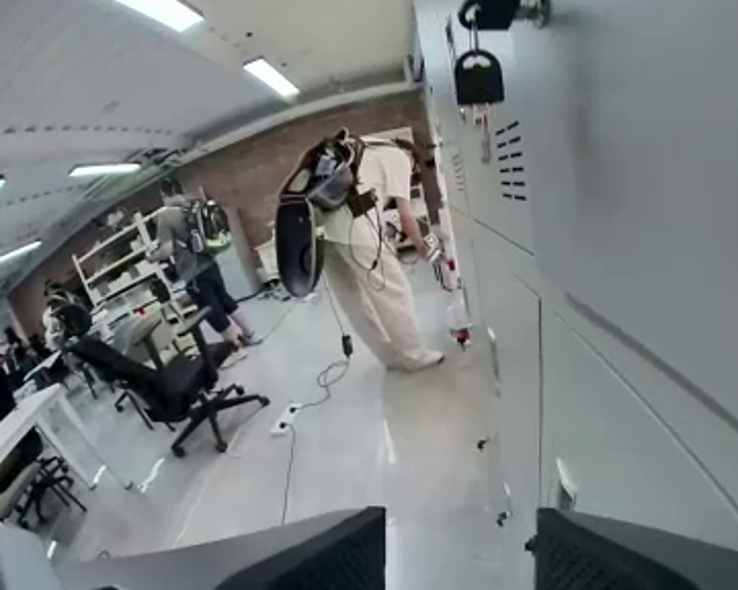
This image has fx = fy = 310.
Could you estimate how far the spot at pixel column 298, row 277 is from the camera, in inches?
Depth: 60.3 in.
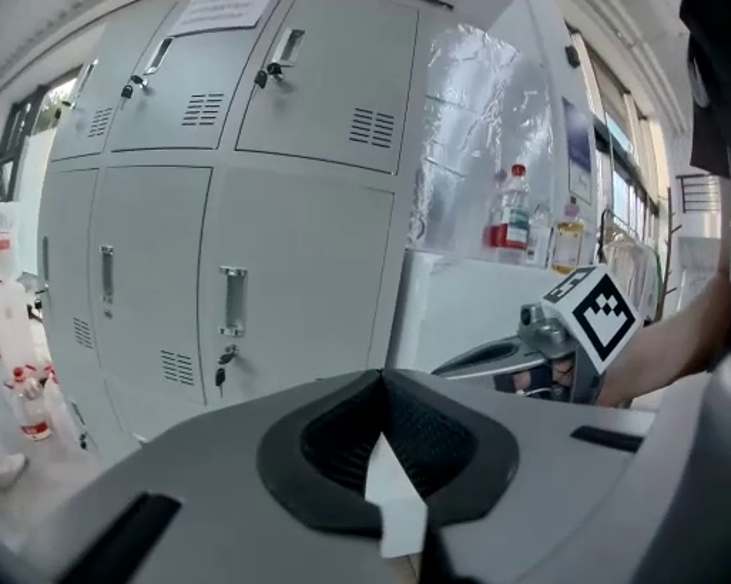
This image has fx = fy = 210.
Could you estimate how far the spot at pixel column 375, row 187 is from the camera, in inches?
Depth: 11.7 in.
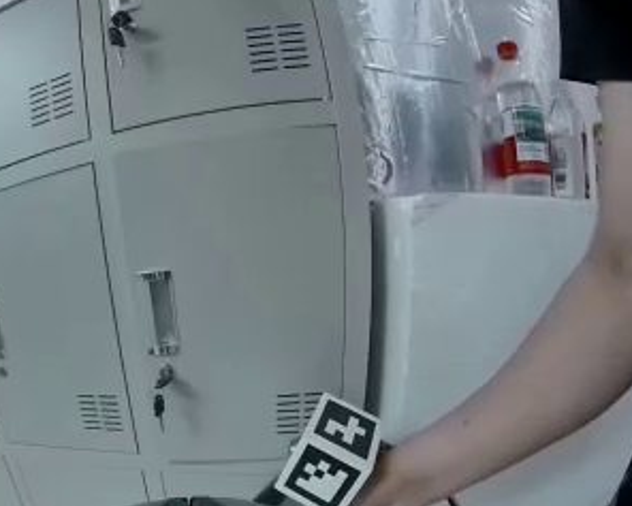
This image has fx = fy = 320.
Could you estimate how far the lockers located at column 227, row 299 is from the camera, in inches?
Depth: 14.1 in.
